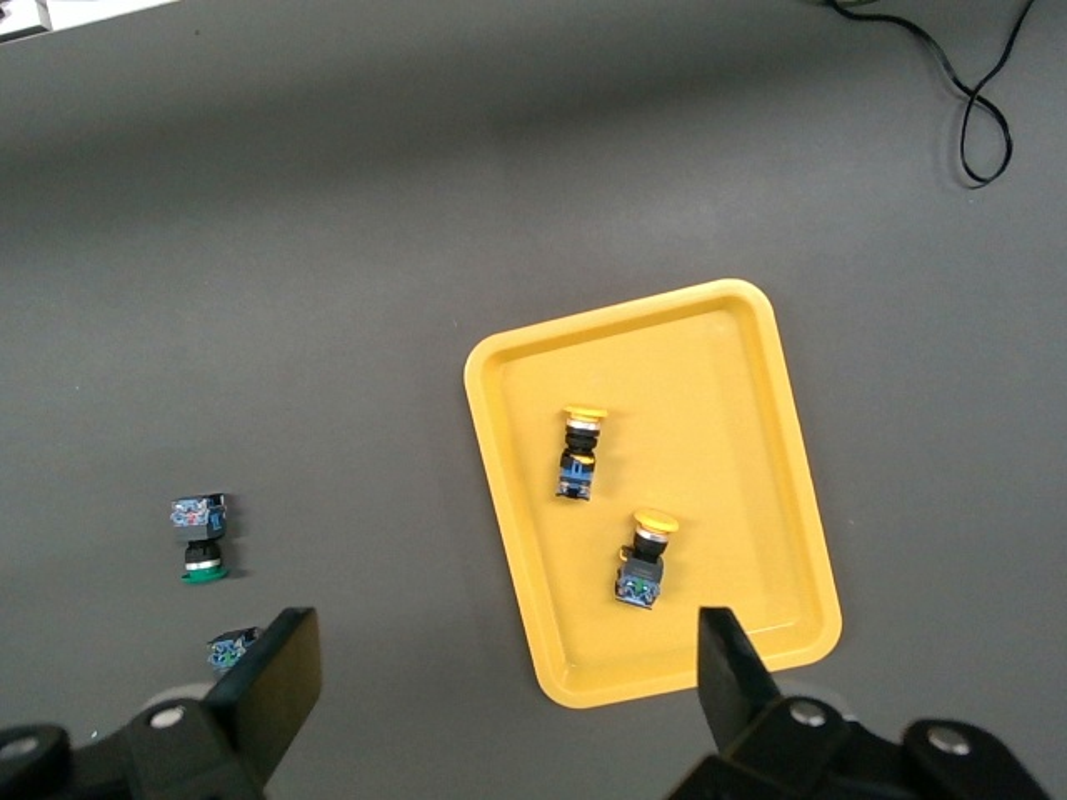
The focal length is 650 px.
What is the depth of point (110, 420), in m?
0.622
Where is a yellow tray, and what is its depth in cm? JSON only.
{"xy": [702, 445], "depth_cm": 57.0}
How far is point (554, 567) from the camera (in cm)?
58.7
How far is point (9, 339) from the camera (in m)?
0.627
